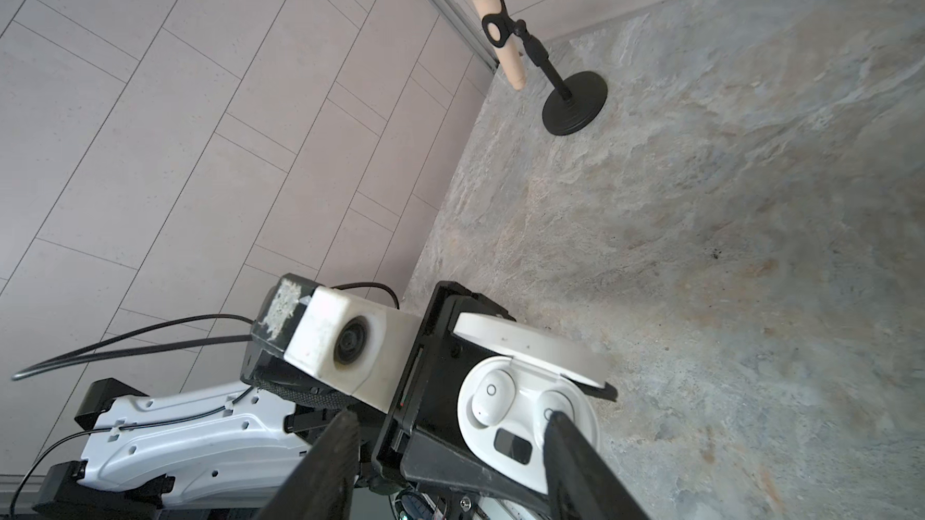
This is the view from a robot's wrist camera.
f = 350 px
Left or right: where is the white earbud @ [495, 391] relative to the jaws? Right, I think.
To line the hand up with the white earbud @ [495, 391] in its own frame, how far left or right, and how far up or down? Go 0.024 m right and 0.037 m down.
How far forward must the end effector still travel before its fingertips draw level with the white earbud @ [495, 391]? The white earbud @ [495, 391]: 0.044 m.
